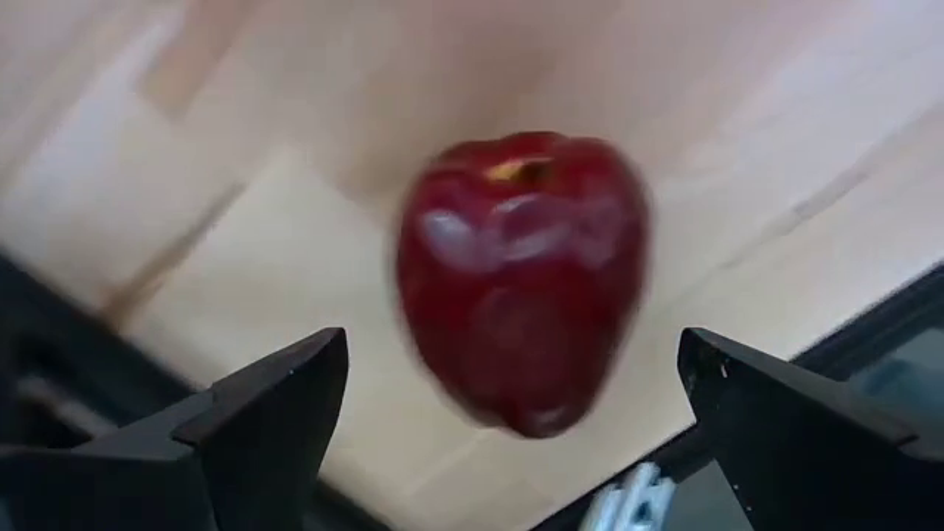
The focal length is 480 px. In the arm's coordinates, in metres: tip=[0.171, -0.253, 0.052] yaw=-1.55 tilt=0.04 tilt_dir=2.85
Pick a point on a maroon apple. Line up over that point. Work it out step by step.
Maroon apple: pixel (522, 245)
Spot straight below the gripper: (519, 351)
Error right in the picture ≈ 0.001 m
Error up in the picture ≈ 0.025 m
Picture right, in the arm's axes = (cos(yaw), sin(yaw)) = (cos(-1.55), sin(-1.55)) = (0.021, -1.000)
Picture up, in the arm's axes = (-sin(yaw), cos(yaw)) = (1.000, 0.021)
Move = error right * picture right + error up * picture up = 0.001 * (0.021, -1.000) + 0.025 * (1.000, 0.021) = (0.025, 0.000) m
Goal = tip + move = (0.171, -0.253) + (0.025, 0.000) = (0.196, -0.253) m
Distance to move = sqrt(0.025^2 + 0.000^2) = 0.025 m
Already lined up (within 0.02 m)? 0.025 >= 0.02, so no
